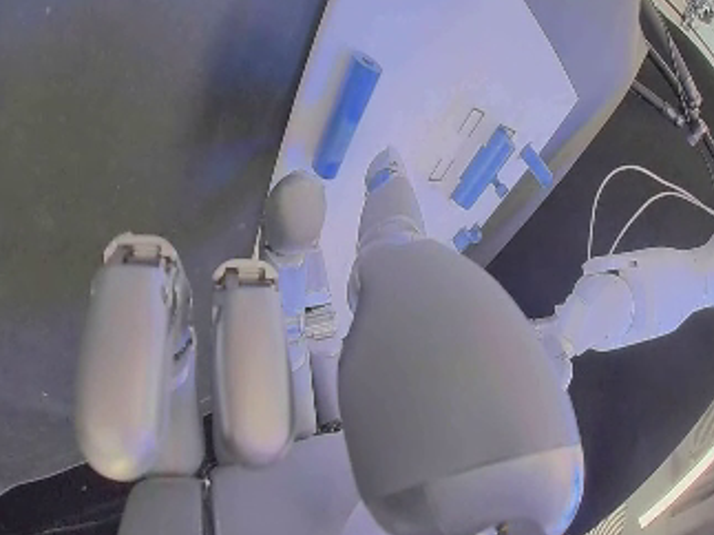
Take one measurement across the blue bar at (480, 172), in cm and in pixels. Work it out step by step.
Actual span ≈ 6.0 cm
Edges: (458, 204), (507, 136)
Span in the image = √((507 − 458)² + (204 − 136)²) = 84 px
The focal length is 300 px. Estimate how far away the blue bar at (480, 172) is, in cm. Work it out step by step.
Distance = focal length × actual span / span in the image = 300 × 6.0 / 84 = 21.4 cm
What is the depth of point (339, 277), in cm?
26.5
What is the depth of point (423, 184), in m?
0.219
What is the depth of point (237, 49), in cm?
9.2
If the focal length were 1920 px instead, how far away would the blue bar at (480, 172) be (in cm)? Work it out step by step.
Distance = focal length × actual span / span in the image = 1920 × 6.0 / 84 = 137.1 cm
